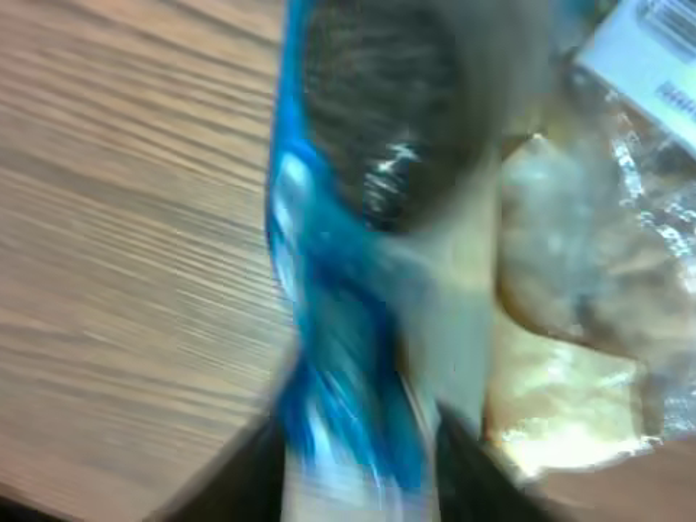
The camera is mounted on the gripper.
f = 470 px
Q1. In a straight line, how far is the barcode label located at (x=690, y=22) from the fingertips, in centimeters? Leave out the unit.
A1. 9.6

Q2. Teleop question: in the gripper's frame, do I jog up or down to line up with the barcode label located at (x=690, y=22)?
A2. up

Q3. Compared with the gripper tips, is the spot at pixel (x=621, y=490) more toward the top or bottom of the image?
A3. bottom

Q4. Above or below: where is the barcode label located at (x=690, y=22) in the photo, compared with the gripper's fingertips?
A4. above

